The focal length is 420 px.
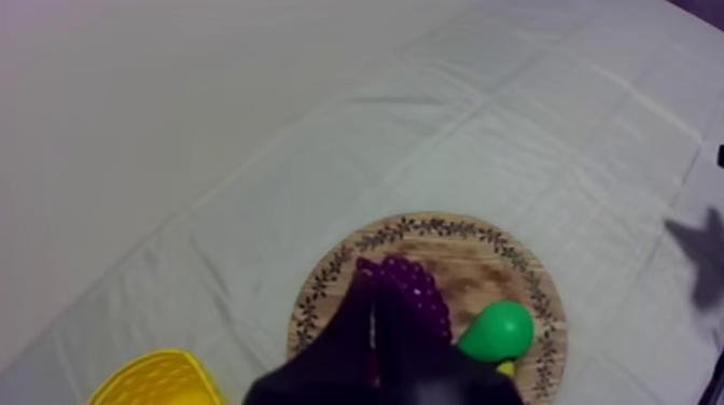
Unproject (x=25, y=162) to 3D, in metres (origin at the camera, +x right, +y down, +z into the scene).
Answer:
(-0.425, -0.055, 0.397)

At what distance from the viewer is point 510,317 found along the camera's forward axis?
401mm

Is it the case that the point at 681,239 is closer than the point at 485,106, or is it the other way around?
the point at 681,239

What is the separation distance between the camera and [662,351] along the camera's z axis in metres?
0.391

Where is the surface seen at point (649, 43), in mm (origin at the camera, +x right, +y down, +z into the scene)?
(641, -362, 713)

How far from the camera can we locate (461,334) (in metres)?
0.457

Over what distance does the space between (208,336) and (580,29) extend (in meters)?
0.903

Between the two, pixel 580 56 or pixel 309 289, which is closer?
pixel 309 289

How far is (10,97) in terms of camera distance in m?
0.345

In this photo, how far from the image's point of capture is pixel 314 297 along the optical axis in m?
0.502

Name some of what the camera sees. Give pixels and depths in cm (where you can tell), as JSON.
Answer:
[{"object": "board", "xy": [431, 226], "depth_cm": 53.1}, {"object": "pear", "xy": [498, 330], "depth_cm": 39.8}, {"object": "grapes", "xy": [422, 297]}, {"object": "basket", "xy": [156, 380], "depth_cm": 41.3}]

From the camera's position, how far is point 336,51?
661 mm

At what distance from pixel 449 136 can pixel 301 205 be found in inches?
9.75

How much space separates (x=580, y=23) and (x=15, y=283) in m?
1.169

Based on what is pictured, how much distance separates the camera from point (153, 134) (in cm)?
51.7

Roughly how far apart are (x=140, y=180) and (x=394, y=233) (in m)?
0.368

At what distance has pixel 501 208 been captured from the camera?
542mm
